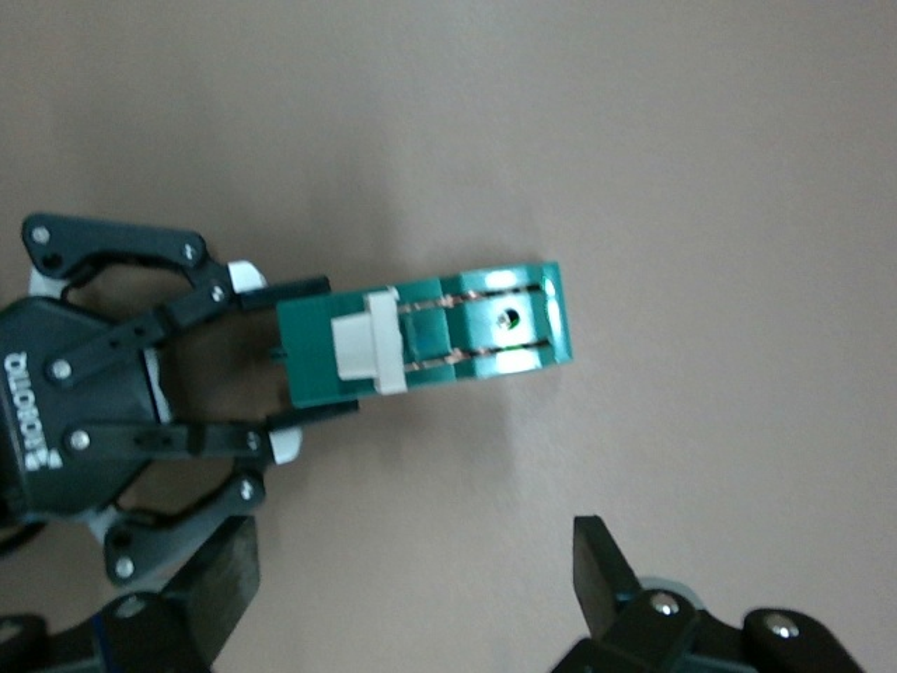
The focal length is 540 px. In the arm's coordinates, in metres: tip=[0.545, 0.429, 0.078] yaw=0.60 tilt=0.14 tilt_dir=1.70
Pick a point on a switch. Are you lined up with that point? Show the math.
Switch: pixel (449, 334)
Going straight down, the gripper lands at: (415, 467)
Error right in the picture ≈ 0.014 m
Error up in the picture ≈ 0.062 m
Picture right, in the arm's axes = (cos(yaw), sin(yaw)) = (cos(0.60), sin(0.60)) = (0.825, 0.565)
Picture up, in the arm's axes = (-sin(yaw), cos(yaw)) = (-0.565, 0.825)
Move = error right × picture right + error up × picture up = 0.014 × (0.825, 0.565) + 0.062 × (-0.565, 0.825) = (-0.023, 0.059) m
Target = tip + move = (0.545, 0.429) + (-0.023, 0.059) = (0.522, 0.488) m
Distance to move = √((-0.023)² + 0.059²) = 0.063 m
Lined up (within 0.02 m)? 0.063 ≥ 0.02, so no
